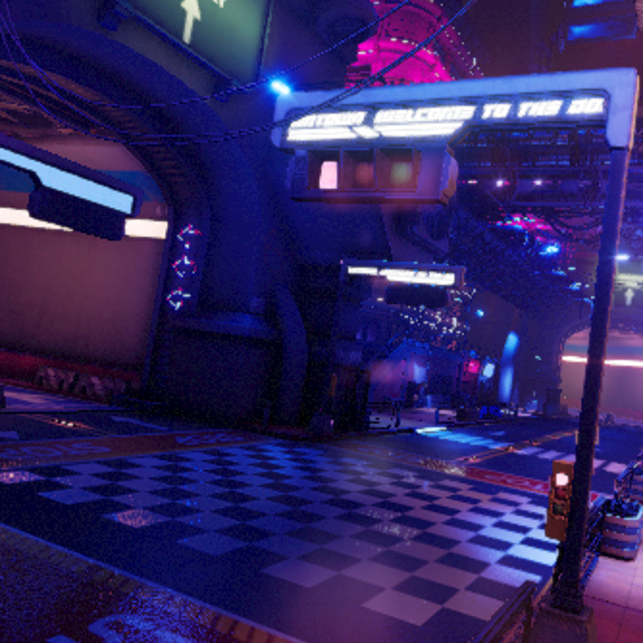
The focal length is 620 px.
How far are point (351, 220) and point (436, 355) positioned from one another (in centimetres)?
2674

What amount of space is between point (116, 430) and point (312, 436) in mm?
7165

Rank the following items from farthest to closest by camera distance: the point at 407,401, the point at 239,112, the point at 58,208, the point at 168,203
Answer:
the point at 407,401
the point at 168,203
the point at 239,112
the point at 58,208

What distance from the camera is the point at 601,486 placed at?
22.0m

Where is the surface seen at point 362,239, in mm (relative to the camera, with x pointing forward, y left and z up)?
(26184, -1915, 3500)

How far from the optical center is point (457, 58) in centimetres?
6298

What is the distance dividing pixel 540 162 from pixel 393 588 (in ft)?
109

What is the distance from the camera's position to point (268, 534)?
465 inches

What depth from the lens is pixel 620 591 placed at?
10.0 metres

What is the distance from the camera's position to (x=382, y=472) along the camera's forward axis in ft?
63.7

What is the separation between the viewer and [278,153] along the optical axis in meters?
26.1

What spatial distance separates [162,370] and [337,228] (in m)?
10.0

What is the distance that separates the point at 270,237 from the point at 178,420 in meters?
8.51

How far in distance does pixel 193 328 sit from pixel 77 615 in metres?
19.4

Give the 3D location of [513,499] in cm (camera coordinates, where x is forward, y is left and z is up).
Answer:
(1763, -572, -524)

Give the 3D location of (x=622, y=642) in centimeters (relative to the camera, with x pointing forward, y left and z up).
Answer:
(800, -414, -437)

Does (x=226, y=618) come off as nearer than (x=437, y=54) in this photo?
Yes

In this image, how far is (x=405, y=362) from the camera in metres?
45.2

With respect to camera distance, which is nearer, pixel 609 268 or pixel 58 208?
pixel 609 268

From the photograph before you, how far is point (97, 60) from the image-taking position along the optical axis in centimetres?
2166

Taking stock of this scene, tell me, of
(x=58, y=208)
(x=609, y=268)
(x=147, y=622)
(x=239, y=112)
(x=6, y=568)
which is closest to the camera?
(x=609, y=268)

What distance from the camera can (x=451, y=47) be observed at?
200ft

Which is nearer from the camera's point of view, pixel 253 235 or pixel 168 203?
pixel 253 235
